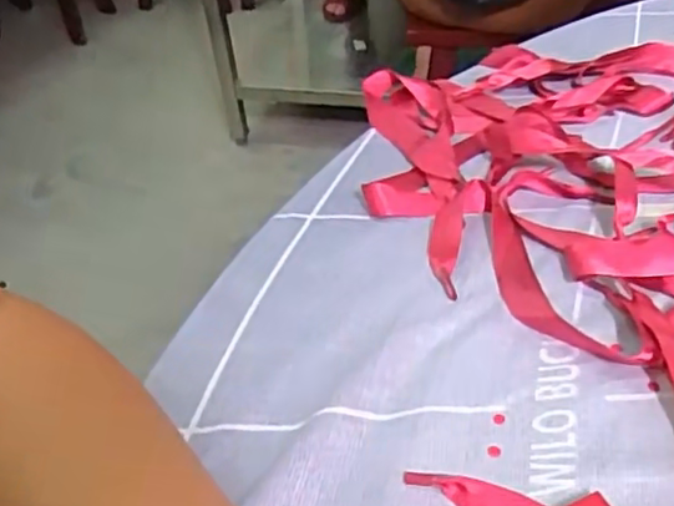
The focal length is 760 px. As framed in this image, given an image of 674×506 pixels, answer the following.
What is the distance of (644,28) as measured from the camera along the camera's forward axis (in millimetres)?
671

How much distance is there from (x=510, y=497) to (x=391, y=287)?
5.41 inches

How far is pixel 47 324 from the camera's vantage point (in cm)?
31.2

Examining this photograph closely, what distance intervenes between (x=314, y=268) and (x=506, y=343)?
11.6 centimetres

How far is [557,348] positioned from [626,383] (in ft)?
0.119

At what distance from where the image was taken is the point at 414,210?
0.447 m

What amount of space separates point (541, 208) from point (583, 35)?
303mm

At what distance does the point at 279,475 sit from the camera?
317mm

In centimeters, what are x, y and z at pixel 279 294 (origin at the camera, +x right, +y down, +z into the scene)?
(-2.8, 2.2, 40.5)

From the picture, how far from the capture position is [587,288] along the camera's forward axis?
0.380 metres

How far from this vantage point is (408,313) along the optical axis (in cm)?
38.0

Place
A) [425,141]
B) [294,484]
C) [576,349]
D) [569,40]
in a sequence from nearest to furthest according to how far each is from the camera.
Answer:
[294,484]
[576,349]
[425,141]
[569,40]

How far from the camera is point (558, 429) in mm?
316

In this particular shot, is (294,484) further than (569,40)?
No

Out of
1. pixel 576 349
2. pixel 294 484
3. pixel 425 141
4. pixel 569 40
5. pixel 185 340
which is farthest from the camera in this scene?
pixel 569 40

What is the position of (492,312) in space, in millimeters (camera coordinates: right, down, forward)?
(79, 30, 378)

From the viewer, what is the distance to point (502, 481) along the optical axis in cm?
30.0

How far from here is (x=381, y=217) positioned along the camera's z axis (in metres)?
0.442

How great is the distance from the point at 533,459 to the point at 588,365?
0.058 m

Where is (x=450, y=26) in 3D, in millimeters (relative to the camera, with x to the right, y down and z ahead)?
(225, -443, 1482)

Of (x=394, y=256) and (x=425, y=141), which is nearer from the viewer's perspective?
(x=394, y=256)

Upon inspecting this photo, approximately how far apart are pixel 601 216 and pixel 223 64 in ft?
7.490

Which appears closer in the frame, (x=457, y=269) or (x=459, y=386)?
(x=459, y=386)
